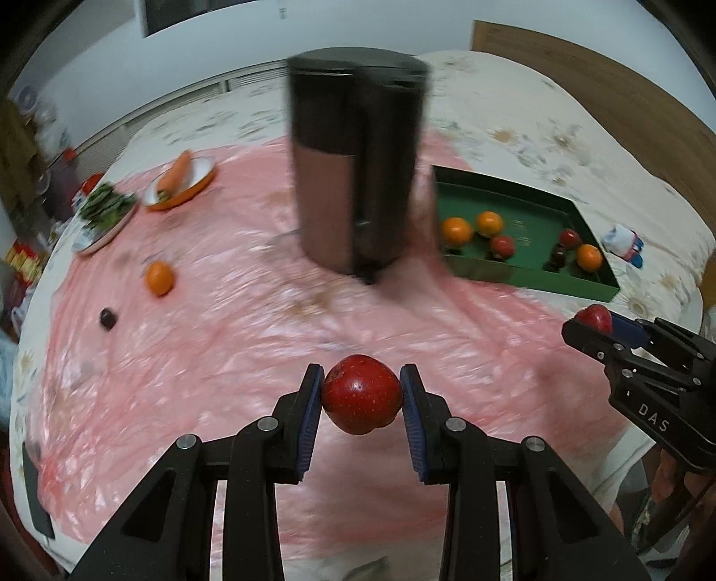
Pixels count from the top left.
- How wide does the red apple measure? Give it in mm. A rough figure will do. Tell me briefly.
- I'd say 31 millimetres.
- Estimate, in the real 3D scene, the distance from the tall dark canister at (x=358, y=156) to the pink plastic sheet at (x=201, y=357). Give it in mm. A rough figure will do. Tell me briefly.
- I'd say 232 millimetres.
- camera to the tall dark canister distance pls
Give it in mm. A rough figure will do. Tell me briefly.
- It's 195 millimetres away.
